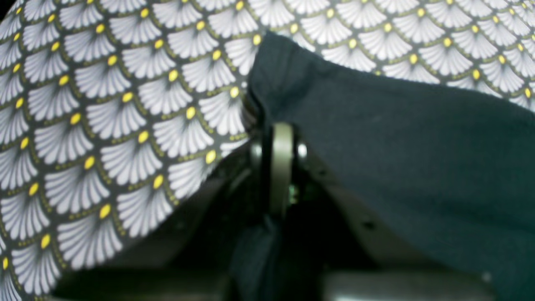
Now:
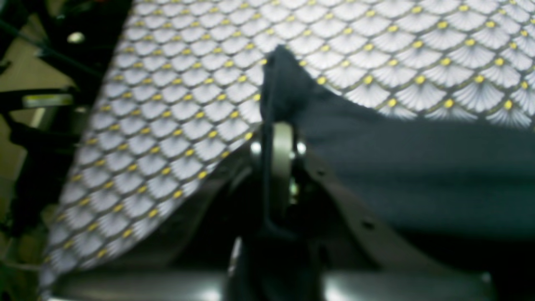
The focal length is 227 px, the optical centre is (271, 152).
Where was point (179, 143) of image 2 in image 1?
[29, 215]
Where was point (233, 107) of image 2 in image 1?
[159, 163]
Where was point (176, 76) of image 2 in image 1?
[64, 70]
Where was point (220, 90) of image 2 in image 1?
[141, 122]
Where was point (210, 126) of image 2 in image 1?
[105, 193]
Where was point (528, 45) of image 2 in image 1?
out of view
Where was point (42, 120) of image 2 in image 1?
out of view
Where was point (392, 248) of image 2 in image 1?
on the gripper
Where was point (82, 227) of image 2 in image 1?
out of view
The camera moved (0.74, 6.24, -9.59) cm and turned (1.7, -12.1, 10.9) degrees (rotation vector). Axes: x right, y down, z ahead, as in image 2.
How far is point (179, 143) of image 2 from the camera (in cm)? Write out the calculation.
Same point in image 1: (29, 215)
Lens distortion: too large to triangulate
Estimated depth ≈ 22.3 cm
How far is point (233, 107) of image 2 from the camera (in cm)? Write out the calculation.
Same point in image 1: (159, 163)
Lens distortion: small
Without the rotation = (159, 163) rotated by (-1.7, 12.1, -10.9) degrees = (218, 184)
Parallax in y = 184 - 107 = 77 px
Pixels from centre = 184 - 152 = 32 px
Depth = (focal length × move down - pixels from centre × move ahead) / parallax = (227 × 6.24 - 32 × (-9.59)) / 77 = (1416.48 - (-306.88)) / 77 = 1723.36 / 77 = 22.4 cm
